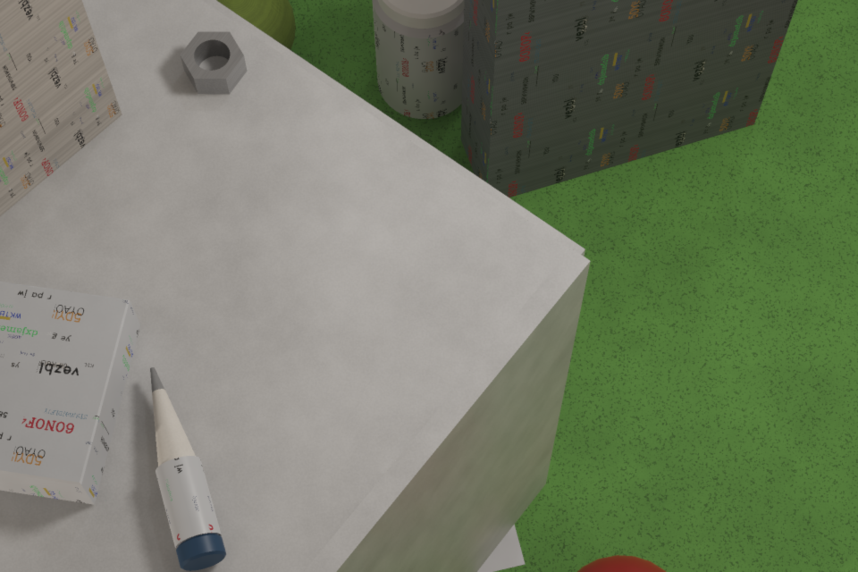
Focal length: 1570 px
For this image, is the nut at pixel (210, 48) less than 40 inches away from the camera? yes
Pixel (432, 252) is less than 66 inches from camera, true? yes
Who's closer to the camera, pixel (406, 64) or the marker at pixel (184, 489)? the marker at pixel (184, 489)
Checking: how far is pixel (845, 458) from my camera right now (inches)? 39.1 inches
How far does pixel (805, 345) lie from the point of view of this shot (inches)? 40.3 inches
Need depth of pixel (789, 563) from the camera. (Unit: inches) 37.9 inches
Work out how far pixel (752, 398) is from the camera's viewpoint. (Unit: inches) 39.7 inches
